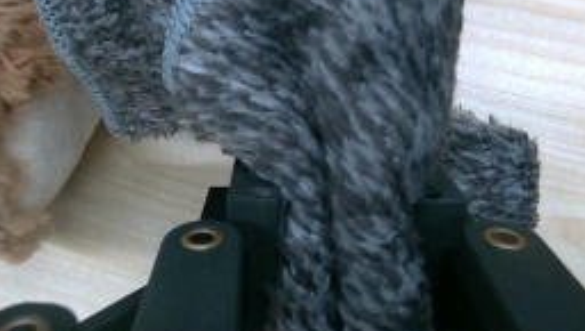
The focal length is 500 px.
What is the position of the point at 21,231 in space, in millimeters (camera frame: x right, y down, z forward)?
(-74, 18, 136)

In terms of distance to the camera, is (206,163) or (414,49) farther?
(206,163)

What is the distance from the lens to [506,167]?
11.6 centimetres

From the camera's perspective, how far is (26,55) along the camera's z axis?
4.00 inches

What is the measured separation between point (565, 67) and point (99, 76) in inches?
6.00

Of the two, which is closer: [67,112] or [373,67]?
[373,67]

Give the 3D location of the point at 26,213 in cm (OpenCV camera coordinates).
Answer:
(-7.2, 1.3, 13.4)

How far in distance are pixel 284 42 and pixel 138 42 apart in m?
0.030

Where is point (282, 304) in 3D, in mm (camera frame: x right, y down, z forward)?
(-2, 22, 81)

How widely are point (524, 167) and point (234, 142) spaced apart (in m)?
0.075

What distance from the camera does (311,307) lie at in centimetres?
8.0

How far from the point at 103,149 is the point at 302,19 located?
0.114 meters

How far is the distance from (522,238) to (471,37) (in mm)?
116

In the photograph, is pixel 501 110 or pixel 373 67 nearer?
pixel 373 67

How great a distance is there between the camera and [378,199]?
0.074 metres

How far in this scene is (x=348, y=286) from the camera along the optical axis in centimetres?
7.7

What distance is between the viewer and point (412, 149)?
74 mm

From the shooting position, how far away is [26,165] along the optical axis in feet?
0.422

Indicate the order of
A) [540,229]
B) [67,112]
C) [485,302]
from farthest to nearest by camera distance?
[540,229] > [67,112] > [485,302]

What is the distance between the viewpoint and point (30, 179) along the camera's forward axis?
0.428 feet

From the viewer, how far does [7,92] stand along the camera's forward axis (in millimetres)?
118

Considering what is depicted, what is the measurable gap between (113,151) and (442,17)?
12.4 centimetres

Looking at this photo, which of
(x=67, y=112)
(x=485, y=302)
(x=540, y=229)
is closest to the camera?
(x=485, y=302)
